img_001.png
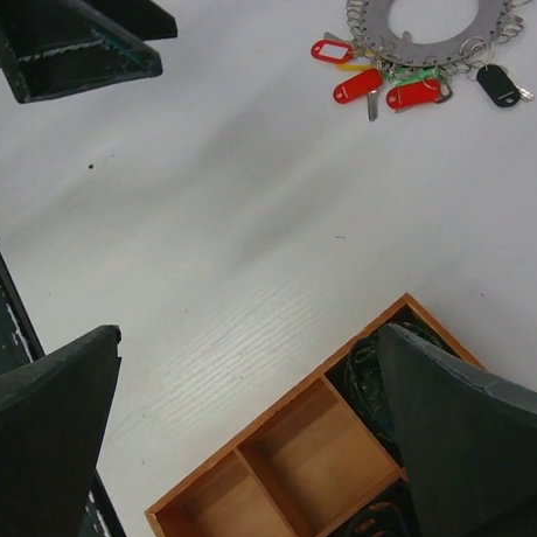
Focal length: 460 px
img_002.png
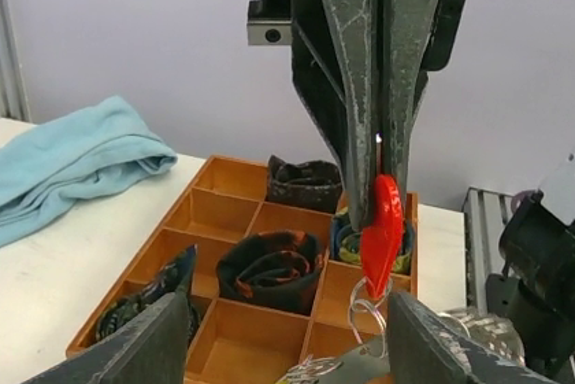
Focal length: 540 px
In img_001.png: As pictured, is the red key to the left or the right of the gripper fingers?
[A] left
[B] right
[B]
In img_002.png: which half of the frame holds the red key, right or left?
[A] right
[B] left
[A]
